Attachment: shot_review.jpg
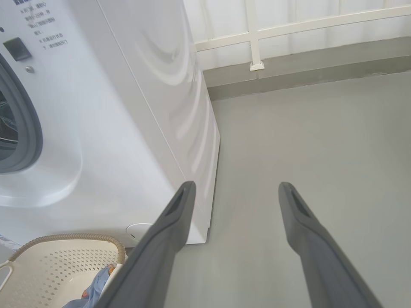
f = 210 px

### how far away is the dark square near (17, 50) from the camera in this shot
10.2 in

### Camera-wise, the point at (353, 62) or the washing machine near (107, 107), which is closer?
the washing machine near (107, 107)

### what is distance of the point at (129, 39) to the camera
11.6 in

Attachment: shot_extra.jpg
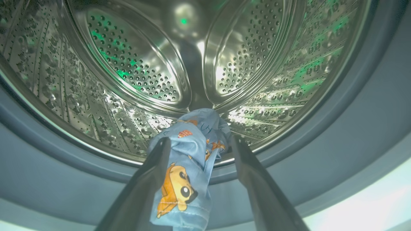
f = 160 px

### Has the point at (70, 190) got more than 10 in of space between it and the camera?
no

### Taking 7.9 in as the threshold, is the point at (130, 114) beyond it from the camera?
yes

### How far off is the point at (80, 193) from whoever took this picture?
5.6 in

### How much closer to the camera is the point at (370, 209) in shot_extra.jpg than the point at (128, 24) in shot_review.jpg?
6.5 in

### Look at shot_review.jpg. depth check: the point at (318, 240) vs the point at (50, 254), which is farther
the point at (50, 254)

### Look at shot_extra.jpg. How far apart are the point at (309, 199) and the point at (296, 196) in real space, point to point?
0.4 in

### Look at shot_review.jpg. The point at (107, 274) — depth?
15.7 in

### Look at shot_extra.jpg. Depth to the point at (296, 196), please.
5.2 in

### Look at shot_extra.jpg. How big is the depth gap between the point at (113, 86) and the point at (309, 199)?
10.1 in

